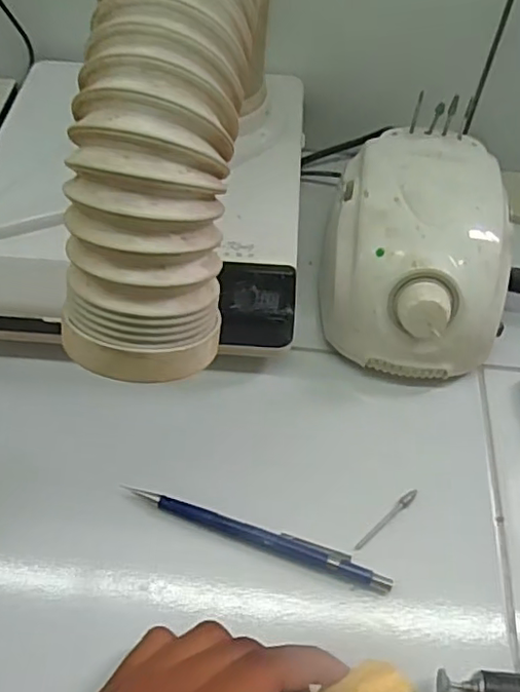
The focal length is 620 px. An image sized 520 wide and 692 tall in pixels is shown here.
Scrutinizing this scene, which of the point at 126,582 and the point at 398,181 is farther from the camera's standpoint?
the point at 398,181

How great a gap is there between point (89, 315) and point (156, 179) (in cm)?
5.7

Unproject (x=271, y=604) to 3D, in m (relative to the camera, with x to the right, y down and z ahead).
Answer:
(0.006, 0.125, 0.299)

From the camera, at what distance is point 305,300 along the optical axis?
41.2 cm

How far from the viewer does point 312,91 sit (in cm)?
46.6

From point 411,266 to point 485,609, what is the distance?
17.6cm

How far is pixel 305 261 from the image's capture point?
42.5cm

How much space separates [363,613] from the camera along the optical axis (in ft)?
0.972

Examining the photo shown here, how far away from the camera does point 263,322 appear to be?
0.337 metres

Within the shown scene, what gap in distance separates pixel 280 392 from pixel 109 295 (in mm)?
171

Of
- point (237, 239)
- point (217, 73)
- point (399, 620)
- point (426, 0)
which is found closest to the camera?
point (217, 73)

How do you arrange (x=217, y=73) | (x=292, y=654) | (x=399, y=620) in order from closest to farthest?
(x=217, y=73)
(x=292, y=654)
(x=399, y=620)

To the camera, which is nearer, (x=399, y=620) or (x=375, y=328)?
(x=399, y=620)

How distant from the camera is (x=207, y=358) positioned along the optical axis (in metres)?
0.248

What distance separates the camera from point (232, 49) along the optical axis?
0.725 ft

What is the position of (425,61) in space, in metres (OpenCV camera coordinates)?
(0.125, -0.215, 0.464)

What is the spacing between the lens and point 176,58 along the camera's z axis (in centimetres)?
20.2

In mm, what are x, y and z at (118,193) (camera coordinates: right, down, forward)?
(-46, -50, 204)

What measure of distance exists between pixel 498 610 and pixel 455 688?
0.154 feet

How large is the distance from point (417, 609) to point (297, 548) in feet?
0.210

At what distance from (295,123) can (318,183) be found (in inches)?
2.46

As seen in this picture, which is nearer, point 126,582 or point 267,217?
point 126,582

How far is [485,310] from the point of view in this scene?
34.4cm
